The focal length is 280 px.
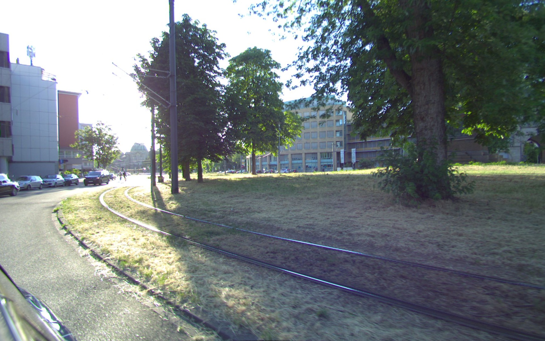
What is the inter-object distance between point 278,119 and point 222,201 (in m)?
23.9

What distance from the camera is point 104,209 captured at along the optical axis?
12.1m

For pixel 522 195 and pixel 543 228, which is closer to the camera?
pixel 543 228

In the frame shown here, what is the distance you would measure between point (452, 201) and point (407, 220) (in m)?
2.08

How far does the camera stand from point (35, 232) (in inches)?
294

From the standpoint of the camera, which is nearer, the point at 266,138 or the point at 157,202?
the point at 157,202

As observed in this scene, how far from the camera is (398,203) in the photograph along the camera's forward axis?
26.2 feet

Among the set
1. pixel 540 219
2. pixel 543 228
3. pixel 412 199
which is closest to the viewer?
pixel 543 228

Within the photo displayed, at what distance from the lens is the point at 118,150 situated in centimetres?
7251

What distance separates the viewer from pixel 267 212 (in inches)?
351

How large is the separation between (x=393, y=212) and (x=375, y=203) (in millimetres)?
1494

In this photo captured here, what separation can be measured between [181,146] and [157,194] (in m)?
5.31

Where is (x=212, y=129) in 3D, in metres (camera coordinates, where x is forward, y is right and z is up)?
(18.88, -3.72, 2.60)

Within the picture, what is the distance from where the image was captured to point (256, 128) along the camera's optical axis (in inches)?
1212

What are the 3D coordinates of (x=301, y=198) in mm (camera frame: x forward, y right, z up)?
(10868, 1290, -1083)

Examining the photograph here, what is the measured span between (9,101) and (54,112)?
8.17m

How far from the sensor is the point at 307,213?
8.29 m

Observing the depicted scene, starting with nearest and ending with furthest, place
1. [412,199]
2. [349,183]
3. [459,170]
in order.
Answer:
[459,170], [412,199], [349,183]

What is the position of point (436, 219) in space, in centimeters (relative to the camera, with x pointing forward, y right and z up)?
(644, 383, -110)

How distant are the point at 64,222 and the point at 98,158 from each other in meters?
65.0

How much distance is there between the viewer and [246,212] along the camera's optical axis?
9.24 metres

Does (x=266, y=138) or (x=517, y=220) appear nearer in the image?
(x=517, y=220)

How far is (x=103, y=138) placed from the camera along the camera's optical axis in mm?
69730
